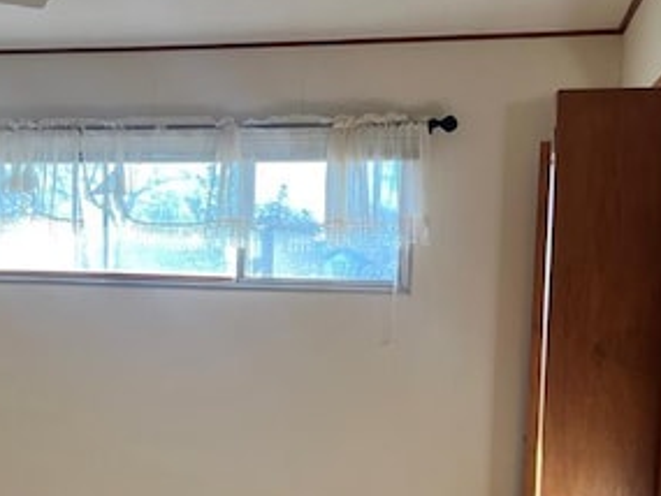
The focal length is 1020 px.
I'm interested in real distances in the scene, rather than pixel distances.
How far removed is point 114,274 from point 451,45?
1589mm

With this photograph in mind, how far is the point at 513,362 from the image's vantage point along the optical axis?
3.94 metres

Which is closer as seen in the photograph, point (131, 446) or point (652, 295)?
point (652, 295)

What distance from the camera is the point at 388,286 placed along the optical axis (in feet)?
13.1

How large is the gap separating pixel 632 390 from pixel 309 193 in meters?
1.82

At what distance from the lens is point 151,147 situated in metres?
4.08

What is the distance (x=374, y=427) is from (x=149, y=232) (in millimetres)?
1195

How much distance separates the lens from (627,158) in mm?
2514

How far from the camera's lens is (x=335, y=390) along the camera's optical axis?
401 cm

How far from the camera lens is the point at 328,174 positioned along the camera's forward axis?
3.95 metres

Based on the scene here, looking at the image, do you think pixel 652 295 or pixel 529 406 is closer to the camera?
pixel 652 295

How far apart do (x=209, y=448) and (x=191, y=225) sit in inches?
35.7

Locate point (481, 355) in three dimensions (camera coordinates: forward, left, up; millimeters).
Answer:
(3950, -565, -415)

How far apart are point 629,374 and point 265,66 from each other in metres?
2.09

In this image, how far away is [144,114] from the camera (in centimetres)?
413

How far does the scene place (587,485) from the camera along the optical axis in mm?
2532

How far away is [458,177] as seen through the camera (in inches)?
157

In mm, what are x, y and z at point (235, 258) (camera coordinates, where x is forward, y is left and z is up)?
(4068, 383, -43)

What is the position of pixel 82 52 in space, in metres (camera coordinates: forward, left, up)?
(4.17, 1.02, 0.81)

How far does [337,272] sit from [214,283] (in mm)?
493

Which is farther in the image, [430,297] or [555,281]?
[430,297]
